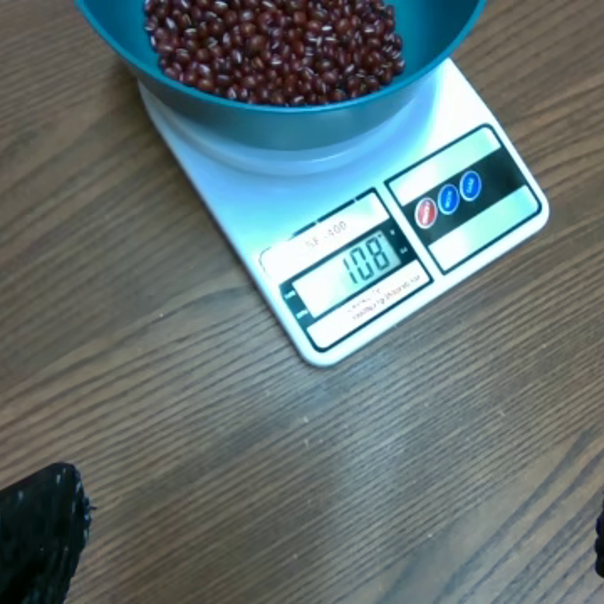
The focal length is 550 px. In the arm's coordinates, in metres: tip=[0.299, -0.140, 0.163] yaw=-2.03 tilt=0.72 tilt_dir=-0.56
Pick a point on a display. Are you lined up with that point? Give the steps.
Display: at (364, 260)
Going straight down, the gripper lands at: (318, 464)
Gap right in the picture ≈ 0.019 m
Gap up in the picture ≈ 0.095 m
Picture right, in the arm's axes = (cos(yaw), sin(yaw)) = (cos(-2.03), sin(-2.03)) = (-0.443, -0.896)
Picture up, in the arm's axes = (-sin(yaw), cos(yaw)) = (0.896, -0.443)
Move = gap right * picture right + gap up * picture up = 0.019 * (-0.443, -0.896) + 0.095 * (0.896, -0.443) = (0.077, -0.059) m
New position = tip + move = (0.299, -0.140) + (0.077, -0.059) = (0.376, -0.199) m
Length of the move = sqrt(0.077^2 + (-0.059)^2) = 0.097 m
Lined up (within 0.02 m)? 0.097 >= 0.02, so no
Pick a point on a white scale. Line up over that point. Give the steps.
White scale: at (364, 220)
Going straight down, the gripper lands at: (318, 464)
Gap right in the picture ≈ 0.019 m
Gap up in the picture ≈ 0.115 m
Picture right, in the arm's axes = (cos(yaw), sin(yaw)) = (cos(-2.03), sin(-2.03)) = (-0.443, -0.896)
Picture up, in the arm's axes = (-sin(yaw), cos(yaw)) = (0.896, -0.443)
Move = gap right * picture right + gap up * picture up = 0.019 * (-0.443, -0.896) + 0.115 * (0.896, -0.443) = (0.095, -0.068) m
New position = tip + move = (0.299, -0.140) + (0.095, -0.068) = (0.394, -0.208) m
Length of the move = sqrt(0.095^2 + (-0.068)^2) = 0.117 m
Lined up already (within 0.02 m)? 0.117 >= 0.02, so no
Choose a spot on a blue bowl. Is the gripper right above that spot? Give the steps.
Blue bowl: at (269, 119)
Going straight down, the gripper lands at: (318, 464)
Gap right in the picture ≈ -0.025 m
Gap up in the picture ≈ 0.122 m
Picture right, in the arm's axes = (cos(yaw), sin(yaw)) = (cos(-2.03), sin(-2.03)) = (-0.443, -0.896)
Picture up, in the arm's axes = (-sin(yaw), cos(yaw)) = (0.896, -0.443)
Move = gap right * picture right + gap up * picture up = -0.025 * (-0.443, -0.896) + 0.122 * (0.896, -0.443) = (0.120, -0.032) m
New position = tip + move = (0.299, -0.140) + (0.120, -0.032) = (0.419, -0.172) m
Length of the move = sqrt(0.120^2 + (-0.032)^2) = 0.124 m
Lined up (within 0.02 m)? 0.124 >= 0.02, so no
